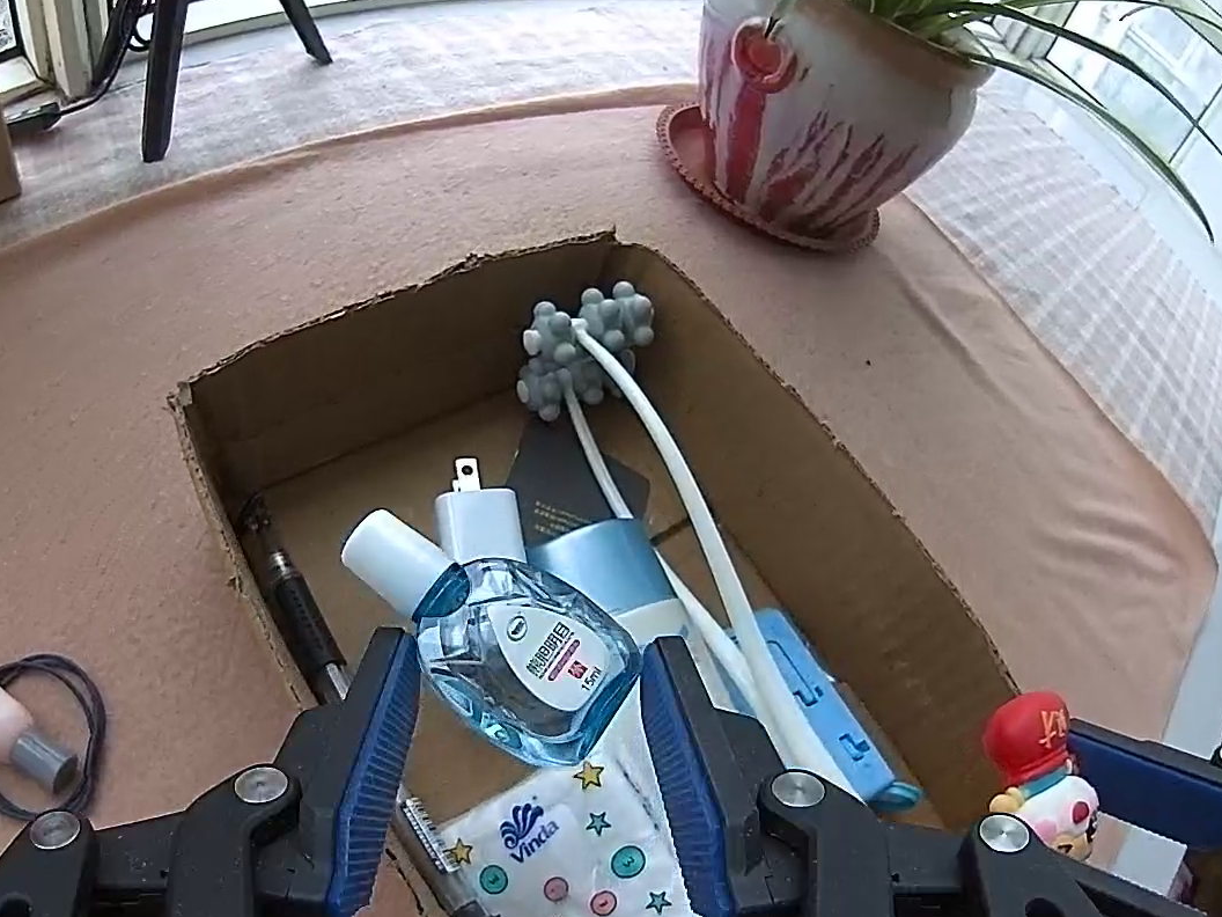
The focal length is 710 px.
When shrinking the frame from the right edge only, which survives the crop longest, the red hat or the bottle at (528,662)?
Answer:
the bottle
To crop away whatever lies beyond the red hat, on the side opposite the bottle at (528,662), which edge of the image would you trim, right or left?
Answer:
right
